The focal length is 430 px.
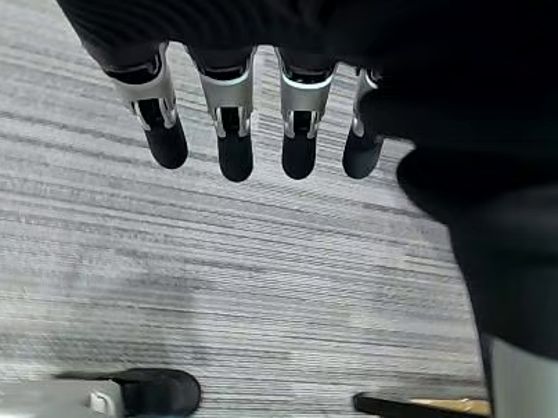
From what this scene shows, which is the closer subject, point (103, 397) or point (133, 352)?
point (103, 397)

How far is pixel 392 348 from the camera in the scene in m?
0.644

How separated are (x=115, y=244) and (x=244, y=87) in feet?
1.480

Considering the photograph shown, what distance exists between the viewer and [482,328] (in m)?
0.070

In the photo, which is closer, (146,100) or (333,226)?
(146,100)

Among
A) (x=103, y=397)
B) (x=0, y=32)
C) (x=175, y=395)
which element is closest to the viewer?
(x=103, y=397)

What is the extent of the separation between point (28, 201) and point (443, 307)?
62.7cm

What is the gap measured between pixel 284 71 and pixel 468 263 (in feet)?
0.394

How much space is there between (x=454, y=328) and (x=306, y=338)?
0.259 meters

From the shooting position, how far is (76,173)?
572 millimetres

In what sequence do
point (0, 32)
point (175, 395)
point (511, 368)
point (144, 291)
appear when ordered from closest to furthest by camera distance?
point (511, 368) < point (175, 395) < point (144, 291) < point (0, 32)

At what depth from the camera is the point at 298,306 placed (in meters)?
0.615

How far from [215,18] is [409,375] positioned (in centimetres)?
65.5

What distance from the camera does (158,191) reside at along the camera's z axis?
603 millimetres

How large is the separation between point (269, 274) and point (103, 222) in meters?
0.237

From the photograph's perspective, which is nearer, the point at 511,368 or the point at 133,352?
the point at 511,368

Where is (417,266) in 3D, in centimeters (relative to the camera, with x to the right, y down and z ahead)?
(22.5, 9.5, 71.1)

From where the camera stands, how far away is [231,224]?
62.4 cm

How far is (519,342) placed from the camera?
64 millimetres

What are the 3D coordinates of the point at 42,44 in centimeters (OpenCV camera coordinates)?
(-33.0, -22.7, 62.1)

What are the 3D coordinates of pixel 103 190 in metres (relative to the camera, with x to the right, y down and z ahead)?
(-0.235, -0.024, 0.576)

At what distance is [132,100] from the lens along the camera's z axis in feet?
0.499

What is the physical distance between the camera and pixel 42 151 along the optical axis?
0.567m
